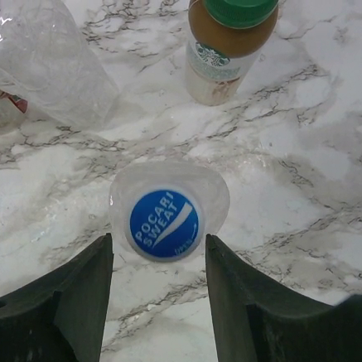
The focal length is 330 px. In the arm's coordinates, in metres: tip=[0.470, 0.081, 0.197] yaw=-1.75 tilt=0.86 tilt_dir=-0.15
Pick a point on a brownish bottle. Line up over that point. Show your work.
Brownish bottle: pixel (218, 62)
Where the gripper would land: (172, 219)
Offset right in the image ≈ 0.036 m
Offset up in the image ≈ 0.106 m
Image right, in the arm's axes = (cos(yaw), sin(yaw)) = (cos(-1.75), sin(-1.75)) = (-0.178, -0.984)
Image up, in the arm's axes = (-sin(yaw), cos(yaw)) = (0.984, -0.178)
Move = offset right × image right + offset up × image up = 0.036 × (-0.178, -0.984) + 0.106 × (0.984, -0.178) = (0.098, -0.054) m
Target = tip + move = (0.470, 0.081) + (0.098, -0.054) = (0.568, 0.027) m
Length of the move = √(0.098² + (-0.054)²) = 0.112 m
Lined up to begin with (within 0.02 m)? 0.112 ≥ 0.02, so no
